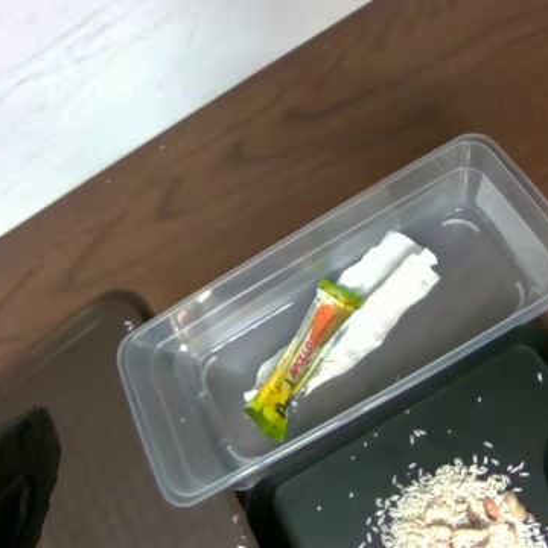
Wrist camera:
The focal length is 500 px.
Sideways move to line up with the orange-and-green wrapper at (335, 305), please. Use cm.
Answer:
Just about 3.2 cm right.
How far is the orange-and-green wrapper in front of your fingers, counting only the gripper's forward direction? Use cm.
Answer:
Roughly 30.1 cm ahead of the tips.
